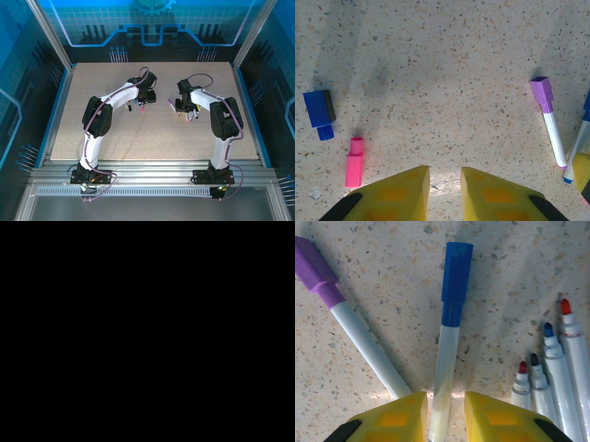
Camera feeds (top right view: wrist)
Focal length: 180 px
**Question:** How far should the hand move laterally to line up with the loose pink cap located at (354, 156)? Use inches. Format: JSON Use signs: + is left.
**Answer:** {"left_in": 2.5}

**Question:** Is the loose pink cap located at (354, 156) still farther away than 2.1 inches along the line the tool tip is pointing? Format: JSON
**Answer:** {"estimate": false}

